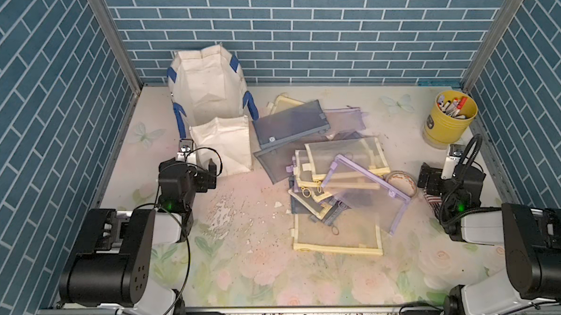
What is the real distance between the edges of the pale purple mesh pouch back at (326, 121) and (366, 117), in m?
0.13
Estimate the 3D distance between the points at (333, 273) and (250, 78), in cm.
71.2
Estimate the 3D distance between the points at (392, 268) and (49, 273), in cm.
81.8
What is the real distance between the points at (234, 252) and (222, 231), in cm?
6.4
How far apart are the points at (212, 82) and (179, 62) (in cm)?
12.9
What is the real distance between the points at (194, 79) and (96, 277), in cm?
68.9
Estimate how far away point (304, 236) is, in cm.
89.1
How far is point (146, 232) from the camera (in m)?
0.49
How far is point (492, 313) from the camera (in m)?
0.59
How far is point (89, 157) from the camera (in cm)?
98.8
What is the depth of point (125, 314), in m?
0.53
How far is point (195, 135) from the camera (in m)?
0.83
